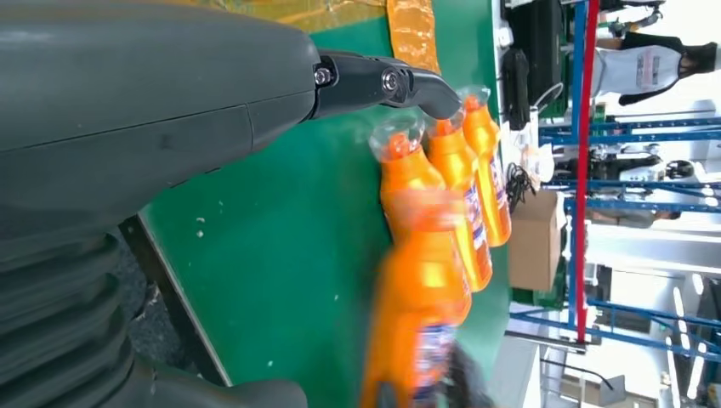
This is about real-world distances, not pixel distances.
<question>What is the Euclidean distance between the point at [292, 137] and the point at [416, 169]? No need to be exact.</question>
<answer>They're about 0.13 m apart.</answer>
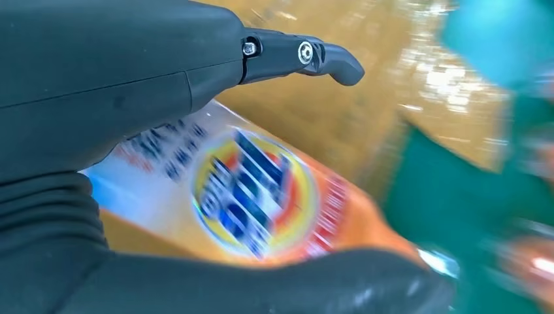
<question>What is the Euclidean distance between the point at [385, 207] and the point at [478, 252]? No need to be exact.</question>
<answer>They're about 0.08 m apart.</answer>
